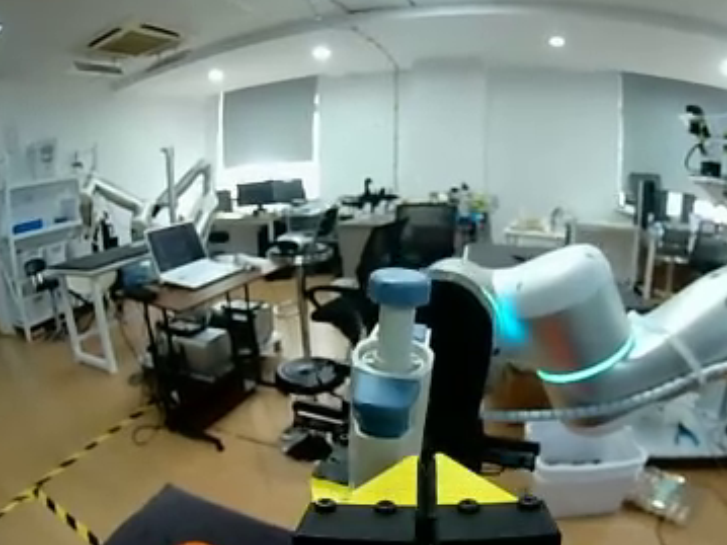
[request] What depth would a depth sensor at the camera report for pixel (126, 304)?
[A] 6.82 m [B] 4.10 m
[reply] B
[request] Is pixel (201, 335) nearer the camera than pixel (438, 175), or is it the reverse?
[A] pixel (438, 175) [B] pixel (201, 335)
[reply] B
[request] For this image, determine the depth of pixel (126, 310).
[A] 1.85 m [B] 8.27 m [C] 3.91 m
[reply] C
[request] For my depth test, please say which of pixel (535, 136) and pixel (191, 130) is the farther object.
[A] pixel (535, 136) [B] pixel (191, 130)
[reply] B
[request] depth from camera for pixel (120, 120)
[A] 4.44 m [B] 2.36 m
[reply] A
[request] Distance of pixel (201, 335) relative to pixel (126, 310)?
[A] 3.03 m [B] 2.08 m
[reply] B
